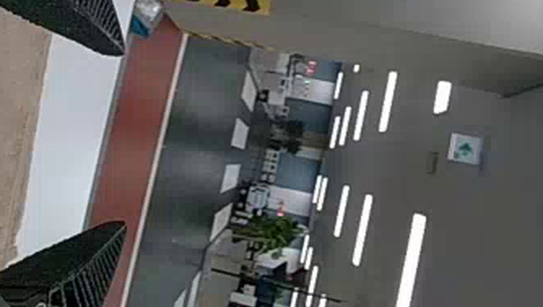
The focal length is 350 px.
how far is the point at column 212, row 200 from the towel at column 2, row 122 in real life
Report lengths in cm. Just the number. 580.1
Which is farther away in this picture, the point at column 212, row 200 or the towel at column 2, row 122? point at column 212, row 200
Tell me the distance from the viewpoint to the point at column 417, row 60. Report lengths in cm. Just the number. 251.9
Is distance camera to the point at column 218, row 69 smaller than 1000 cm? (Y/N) Y.
